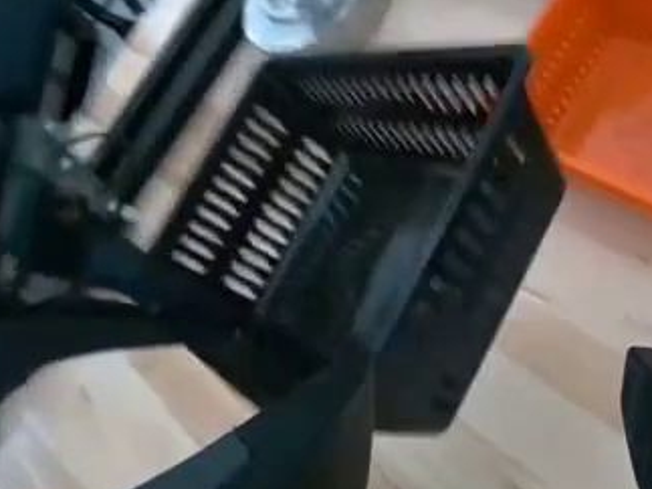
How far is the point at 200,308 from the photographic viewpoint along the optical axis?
25.8 centimetres

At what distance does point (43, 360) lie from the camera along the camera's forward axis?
0.24m

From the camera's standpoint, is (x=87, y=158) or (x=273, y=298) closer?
(x=273, y=298)

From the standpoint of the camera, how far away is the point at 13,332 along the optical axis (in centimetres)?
22.7

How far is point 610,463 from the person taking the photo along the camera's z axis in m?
0.30

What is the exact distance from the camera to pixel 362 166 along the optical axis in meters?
0.29

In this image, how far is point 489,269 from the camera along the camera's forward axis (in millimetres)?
186

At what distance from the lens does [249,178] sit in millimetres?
291

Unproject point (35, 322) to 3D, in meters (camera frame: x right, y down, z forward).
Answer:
(-0.093, 0.026, 0.230)

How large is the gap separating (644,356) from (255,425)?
0.06m

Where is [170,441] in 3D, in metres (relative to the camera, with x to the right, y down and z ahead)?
(-0.109, 0.142, 0.491)

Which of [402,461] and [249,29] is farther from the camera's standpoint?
[249,29]

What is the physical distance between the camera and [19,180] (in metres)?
0.23

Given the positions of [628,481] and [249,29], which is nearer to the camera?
[628,481]

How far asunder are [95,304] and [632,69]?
313mm

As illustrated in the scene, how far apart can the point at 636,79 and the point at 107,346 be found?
31.2cm

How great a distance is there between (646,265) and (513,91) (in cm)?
19.8
